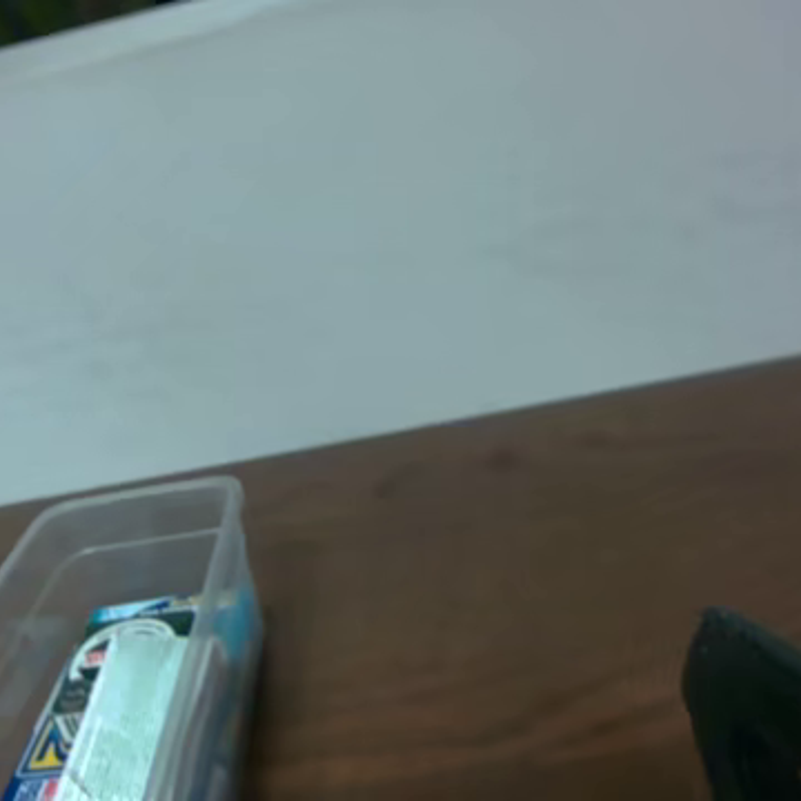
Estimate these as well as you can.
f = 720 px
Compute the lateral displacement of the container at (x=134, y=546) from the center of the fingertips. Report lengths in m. left 0.121
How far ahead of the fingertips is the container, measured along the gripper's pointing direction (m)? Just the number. 0.294
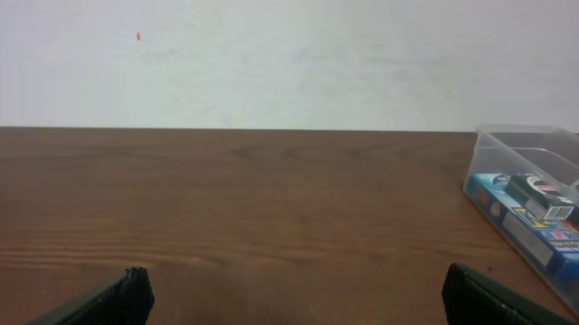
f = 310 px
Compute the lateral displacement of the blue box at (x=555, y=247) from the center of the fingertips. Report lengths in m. right 0.268
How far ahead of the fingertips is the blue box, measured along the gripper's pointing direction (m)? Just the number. 0.174
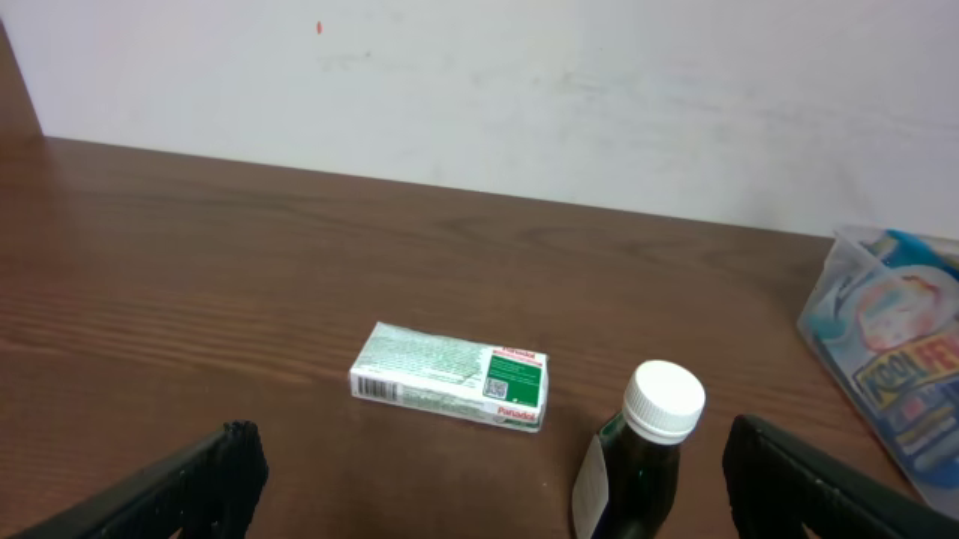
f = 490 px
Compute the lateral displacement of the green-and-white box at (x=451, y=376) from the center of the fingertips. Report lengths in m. left 0.020
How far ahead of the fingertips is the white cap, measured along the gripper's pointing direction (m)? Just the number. 0.081
